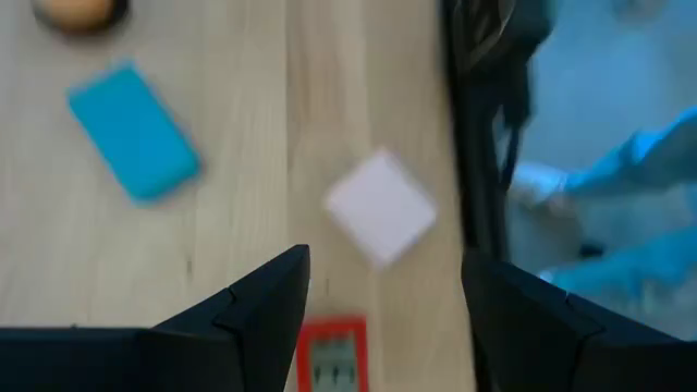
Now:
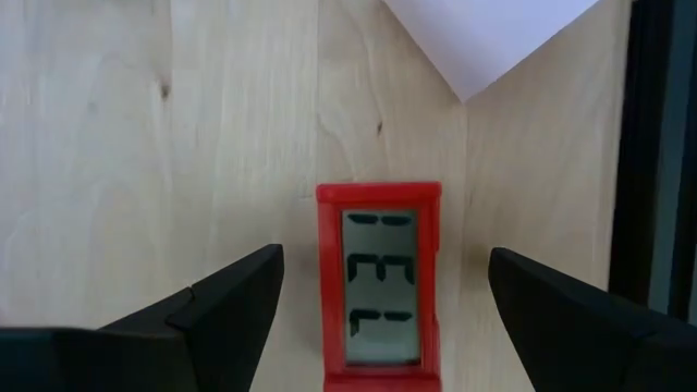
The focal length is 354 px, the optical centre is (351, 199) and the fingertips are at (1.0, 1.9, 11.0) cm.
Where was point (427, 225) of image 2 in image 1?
[360, 341]
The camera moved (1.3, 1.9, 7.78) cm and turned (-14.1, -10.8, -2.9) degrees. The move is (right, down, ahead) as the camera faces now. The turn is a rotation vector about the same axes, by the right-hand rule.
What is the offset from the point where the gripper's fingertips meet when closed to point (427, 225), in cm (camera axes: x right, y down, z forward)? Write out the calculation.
Same point in image 1: (360, 341)
Lens distortion: small
Corrected for the turn = (360, 341) rotated by (14.1, 10.8, 2.9) degrees = (421, 251)
Shift in y = 251 − 225 = 26 px
Pixels from centre = 251 − 199 = 52 px
Depth = (focal length × move down − pixels from centre × move ahead) ÷ shift = (354 × 1.9 − 52 × 7.78) ÷ 26 = (672.6 − 404.56) ÷ 26 = 268.04 ÷ 26 = 10.3 cm
Right of the camera = (x − centre x) × depth ÷ focal length = (427 − 351) × 10.3 ÷ 354 = 2.2 cm
Down from the camera = (y − centre y) × depth ÷ focal length = (225 − 199) × 10.3 ÷ 354 = 0.8 cm
From the fingertips = (right, down, depth) − fingertips = (2.2, 0.8, 10.3) − (1.0, 1.9, 11.0) = (1.2, -1.1, -0.7) cm
Between the fingers? maybe
